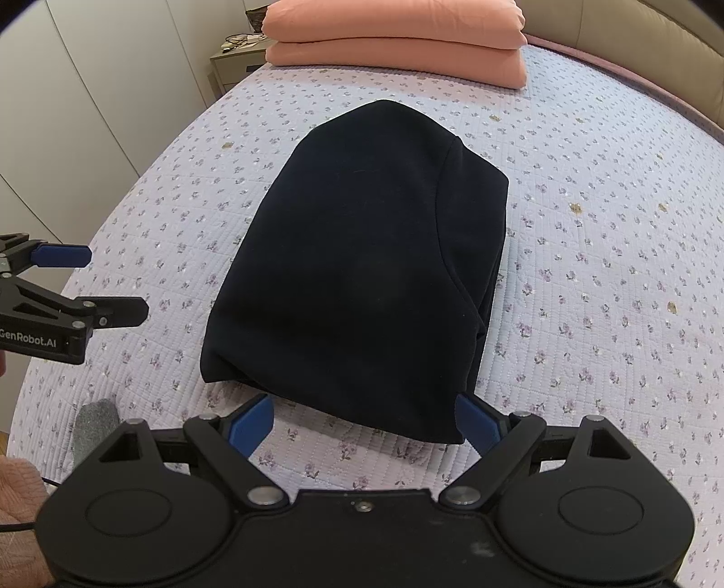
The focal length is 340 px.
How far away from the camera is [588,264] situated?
0.32 m

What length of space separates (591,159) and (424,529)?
0.56 m

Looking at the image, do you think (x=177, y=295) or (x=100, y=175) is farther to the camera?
(x=100, y=175)

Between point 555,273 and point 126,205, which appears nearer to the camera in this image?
point 555,273

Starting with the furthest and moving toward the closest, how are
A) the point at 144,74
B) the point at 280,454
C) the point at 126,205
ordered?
the point at 144,74 > the point at 126,205 > the point at 280,454

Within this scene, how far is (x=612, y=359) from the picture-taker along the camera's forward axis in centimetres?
27.2

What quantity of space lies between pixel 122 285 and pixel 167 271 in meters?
0.07

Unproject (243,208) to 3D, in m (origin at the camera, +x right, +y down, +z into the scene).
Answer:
(-0.156, -0.134, 0.381)

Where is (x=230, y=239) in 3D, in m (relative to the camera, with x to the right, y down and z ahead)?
(-0.162, -0.090, 0.361)

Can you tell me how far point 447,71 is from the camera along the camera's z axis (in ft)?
1.71

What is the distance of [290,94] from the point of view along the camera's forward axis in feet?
1.67

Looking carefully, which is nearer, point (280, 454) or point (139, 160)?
point (280, 454)

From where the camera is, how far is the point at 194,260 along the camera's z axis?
1.155 feet

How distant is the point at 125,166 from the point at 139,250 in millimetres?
1004

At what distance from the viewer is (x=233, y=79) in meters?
1.17

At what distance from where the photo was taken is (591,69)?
1.980 ft

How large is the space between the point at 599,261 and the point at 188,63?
1.62 meters

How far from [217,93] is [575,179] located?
1608 mm

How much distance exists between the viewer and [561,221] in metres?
0.34

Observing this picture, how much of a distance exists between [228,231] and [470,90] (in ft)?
1.58

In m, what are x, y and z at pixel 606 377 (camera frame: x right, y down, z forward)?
(0.230, 0.059, 0.264)

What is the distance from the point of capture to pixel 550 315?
0.30 meters

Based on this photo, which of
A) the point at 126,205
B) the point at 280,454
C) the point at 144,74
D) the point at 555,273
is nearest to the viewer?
the point at 280,454
